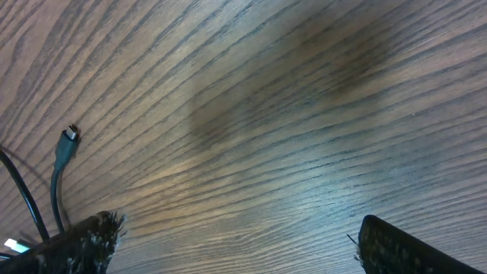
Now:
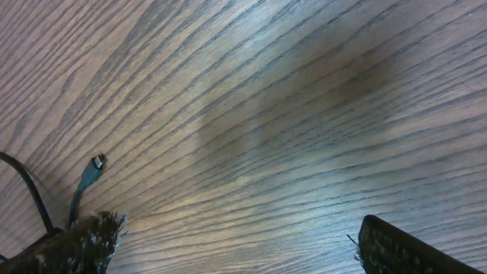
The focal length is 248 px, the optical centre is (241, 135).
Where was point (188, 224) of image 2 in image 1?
[165, 198]
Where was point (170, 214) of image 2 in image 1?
[145, 188]
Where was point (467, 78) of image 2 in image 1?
[449, 20]
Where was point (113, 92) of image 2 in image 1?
[70, 57]
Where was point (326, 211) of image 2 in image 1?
[305, 176]
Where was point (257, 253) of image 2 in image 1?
[238, 223]
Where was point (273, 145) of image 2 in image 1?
[247, 108]
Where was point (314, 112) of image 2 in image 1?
[288, 68]
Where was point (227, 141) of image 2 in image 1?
[198, 106]
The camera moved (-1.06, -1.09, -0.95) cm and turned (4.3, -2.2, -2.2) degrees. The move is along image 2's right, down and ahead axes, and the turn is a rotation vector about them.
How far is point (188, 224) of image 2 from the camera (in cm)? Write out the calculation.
Same point in image 1: (165, 198)
Lens distortion: small
Without the rotation = (165, 198) rotated by (-4.3, 2.2, 2.2) degrees = (171, 215)
Parallax in x = 171 - 188 = -17 px
Pixels from centre = 171 - 241 = -70 px
Depth = (focal length * move right - pixels from centre * move ahead) / parallax = (248 * (-1.06) - (-70) * (-0.95)) / (-17) = (-262.88 - 66.5) / (-17) = -329.38 / (-17) = 19.4 cm
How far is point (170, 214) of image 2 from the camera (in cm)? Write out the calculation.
Same point in image 1: (145, 188)
Lens distortion: small
Without the rotation = (145, 188) rotated by (-4.3, 2.2, 2.2) degrees = (152, 203)
Parallax in x = 152 - 170 = -18 px
Pixels from centre = 152 - 241 = -89 px
Depth = (focal length * move right - pixels from centre * move ahead) / parallax = (248 * (-1.06) - (-89) * (-0.95)) / (-18) = (-262.88 - 84.55) / (-18) = -347.43 / (-18) = 19.3 cm
